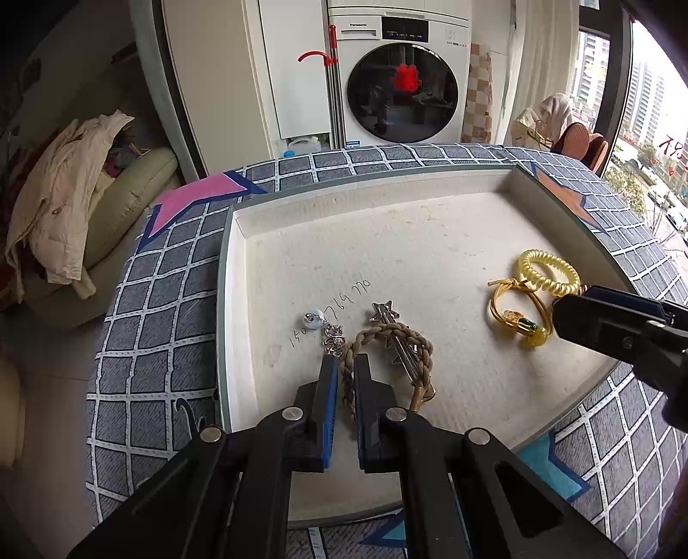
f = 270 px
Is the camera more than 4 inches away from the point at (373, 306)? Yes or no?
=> Yes
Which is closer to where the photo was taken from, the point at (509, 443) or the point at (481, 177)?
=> The point at (509, 443) sits closer.
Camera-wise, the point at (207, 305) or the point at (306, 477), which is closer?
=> It's the point at (306, 477).
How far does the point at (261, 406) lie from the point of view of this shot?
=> Approximately 5.1 inches.
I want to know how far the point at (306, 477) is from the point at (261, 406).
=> Best guess: 1.8 inches.
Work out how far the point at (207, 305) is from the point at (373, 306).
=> Estimated: 4.7 inches.
